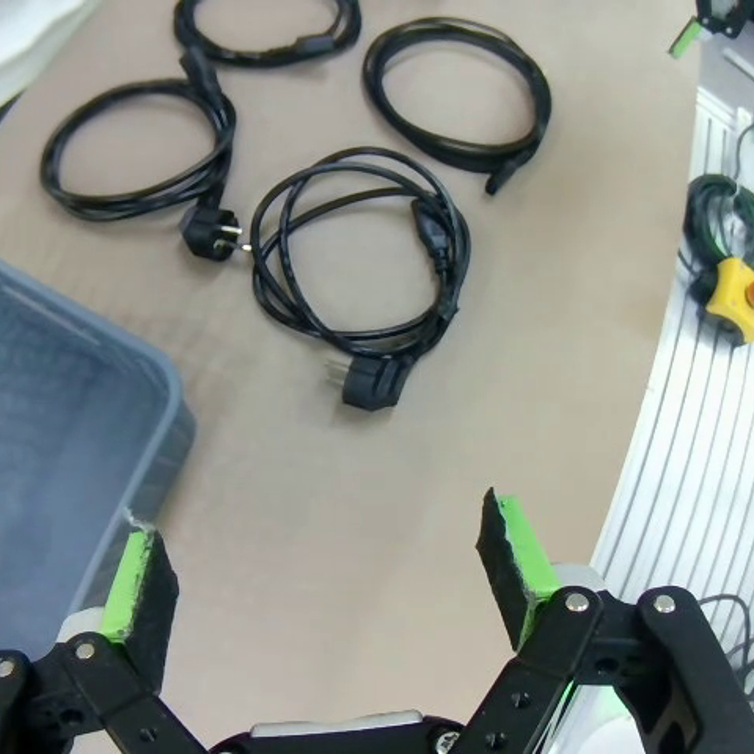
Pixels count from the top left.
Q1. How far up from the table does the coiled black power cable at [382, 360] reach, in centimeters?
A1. It's 3.0 centimetres tall.

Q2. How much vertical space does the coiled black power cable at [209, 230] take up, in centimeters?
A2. It stands 3.0 centimetres high.

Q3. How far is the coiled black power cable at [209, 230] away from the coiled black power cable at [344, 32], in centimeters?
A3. roughly 23.7 centimetres

